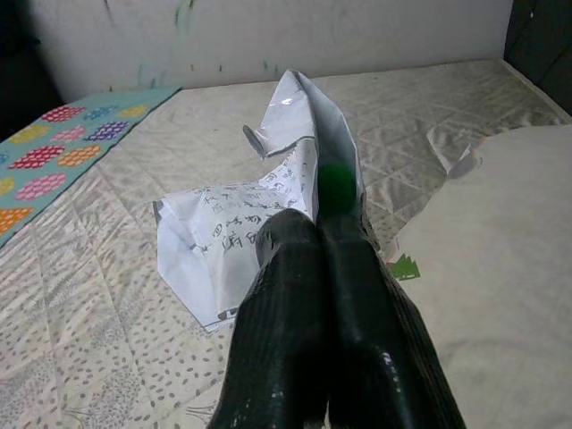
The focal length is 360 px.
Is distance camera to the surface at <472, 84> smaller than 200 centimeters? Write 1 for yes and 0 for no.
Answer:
1
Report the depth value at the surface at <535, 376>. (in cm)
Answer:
About 26.3 centimeters.
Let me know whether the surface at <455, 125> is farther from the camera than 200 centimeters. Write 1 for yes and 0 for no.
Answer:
0
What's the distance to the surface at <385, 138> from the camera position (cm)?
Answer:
88.6 centimeters.
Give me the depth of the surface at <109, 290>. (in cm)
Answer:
Roughly 60.0 centimeters from the viewpoint.
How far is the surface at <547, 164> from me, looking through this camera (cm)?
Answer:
Approximately 43.9 centimeters.
